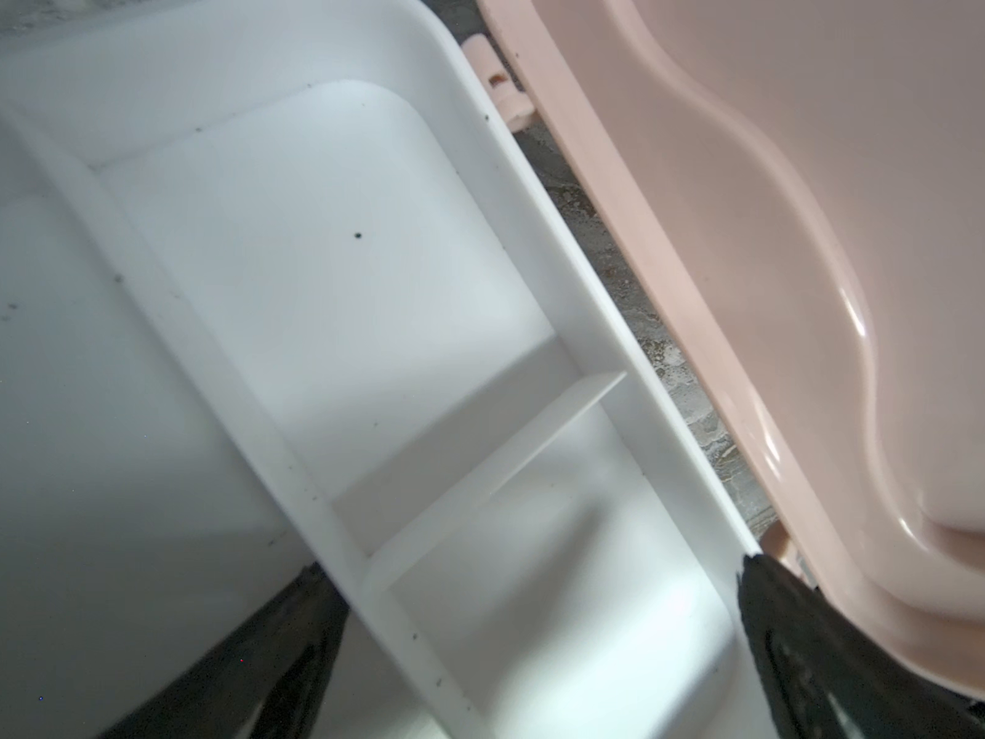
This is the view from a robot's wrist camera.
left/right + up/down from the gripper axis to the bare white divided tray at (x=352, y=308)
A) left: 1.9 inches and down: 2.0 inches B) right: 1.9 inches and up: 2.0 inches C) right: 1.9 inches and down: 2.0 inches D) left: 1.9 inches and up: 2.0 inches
D
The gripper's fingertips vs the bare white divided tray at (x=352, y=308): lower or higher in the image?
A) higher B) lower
B
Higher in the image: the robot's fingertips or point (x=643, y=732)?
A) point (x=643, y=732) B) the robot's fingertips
B
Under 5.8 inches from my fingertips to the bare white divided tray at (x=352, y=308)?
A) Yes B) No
A
